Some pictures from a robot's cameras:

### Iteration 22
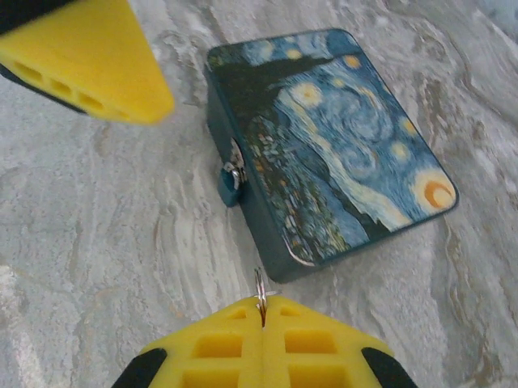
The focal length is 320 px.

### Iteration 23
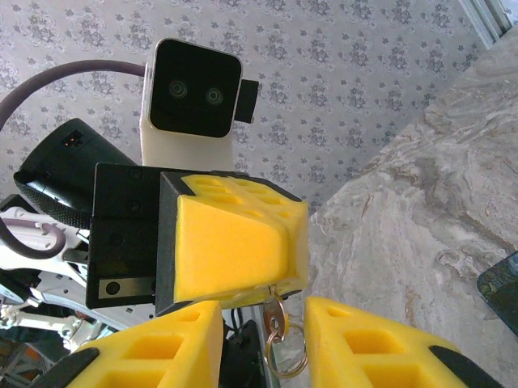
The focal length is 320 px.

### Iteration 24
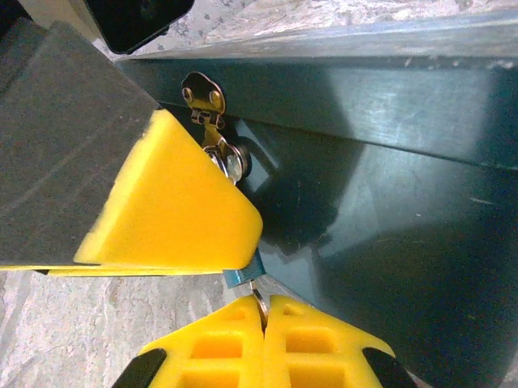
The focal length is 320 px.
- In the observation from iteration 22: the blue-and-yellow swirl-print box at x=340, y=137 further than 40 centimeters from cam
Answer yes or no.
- no
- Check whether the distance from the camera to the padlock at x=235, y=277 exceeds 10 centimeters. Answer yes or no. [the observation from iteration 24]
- no
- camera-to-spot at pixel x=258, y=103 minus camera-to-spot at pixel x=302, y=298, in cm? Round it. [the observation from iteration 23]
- 14 centimeters
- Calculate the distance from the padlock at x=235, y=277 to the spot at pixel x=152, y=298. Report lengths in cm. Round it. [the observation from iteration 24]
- 14 centimeters
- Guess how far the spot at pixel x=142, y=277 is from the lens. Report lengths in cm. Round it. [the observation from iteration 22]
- 23 centimeters
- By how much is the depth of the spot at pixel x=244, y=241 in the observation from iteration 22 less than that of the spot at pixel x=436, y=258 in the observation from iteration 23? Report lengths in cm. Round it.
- 13 centimeters
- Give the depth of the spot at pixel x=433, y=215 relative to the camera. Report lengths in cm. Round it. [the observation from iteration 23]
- 43 centimeters
